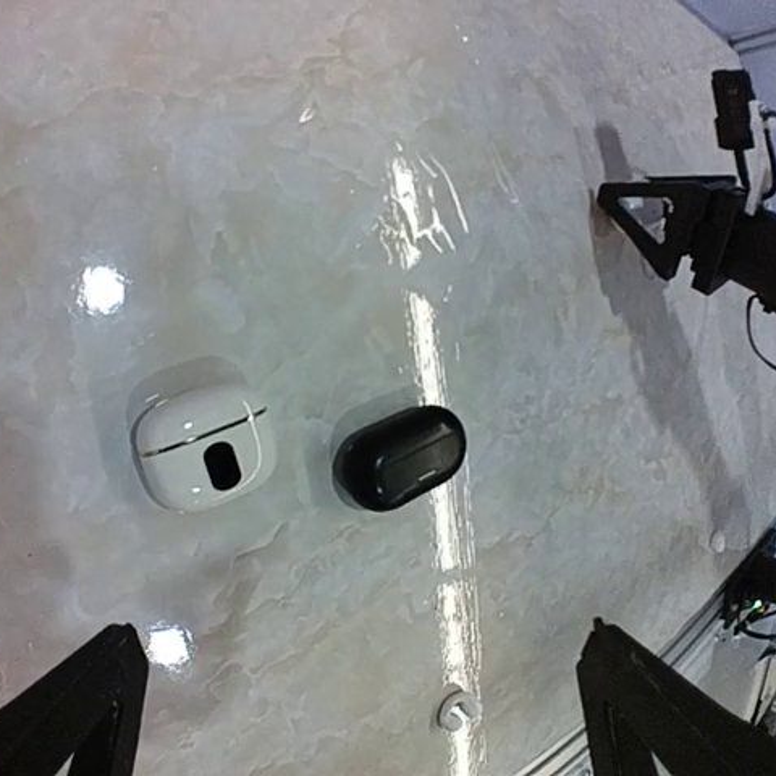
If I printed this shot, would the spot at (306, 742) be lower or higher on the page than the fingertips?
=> lower
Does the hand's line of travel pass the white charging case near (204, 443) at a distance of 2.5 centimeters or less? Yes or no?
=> no
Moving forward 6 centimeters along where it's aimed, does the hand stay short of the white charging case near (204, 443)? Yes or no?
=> yes
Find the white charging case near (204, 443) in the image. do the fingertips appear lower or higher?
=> lower
